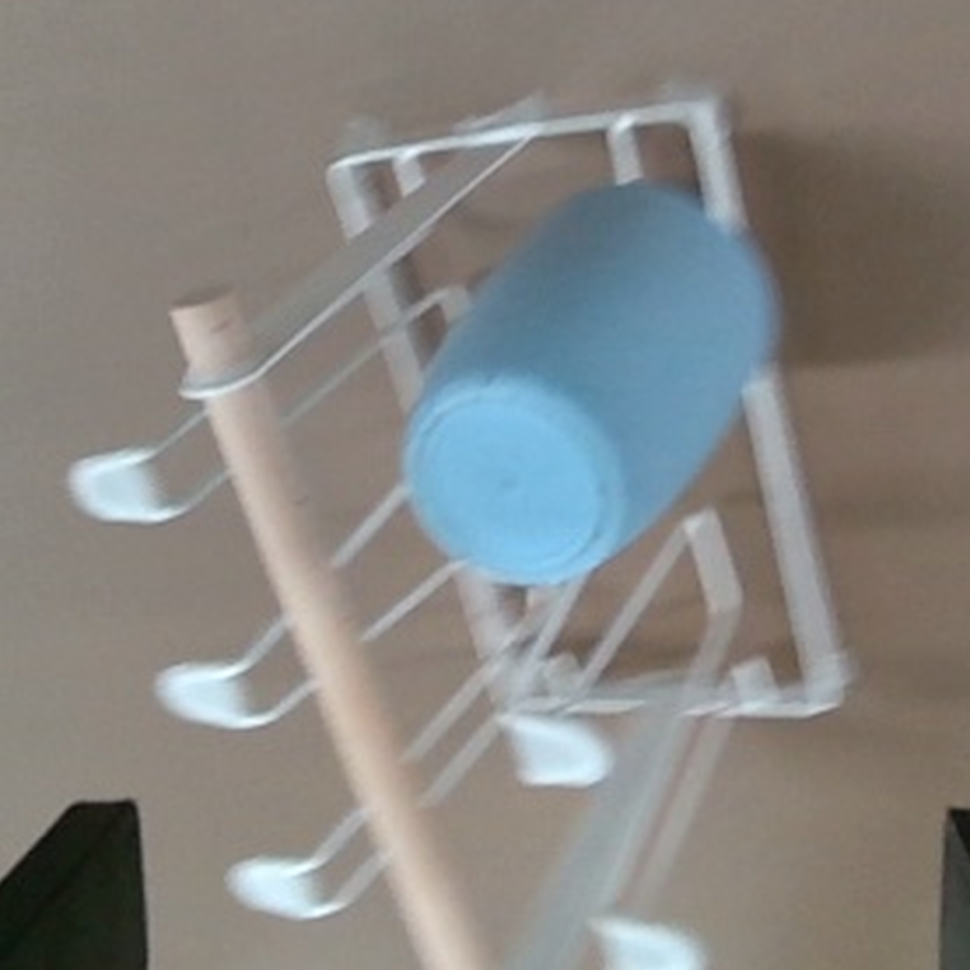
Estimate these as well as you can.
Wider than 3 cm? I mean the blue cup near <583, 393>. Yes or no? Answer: Yes
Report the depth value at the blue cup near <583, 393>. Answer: About 28.7 cm
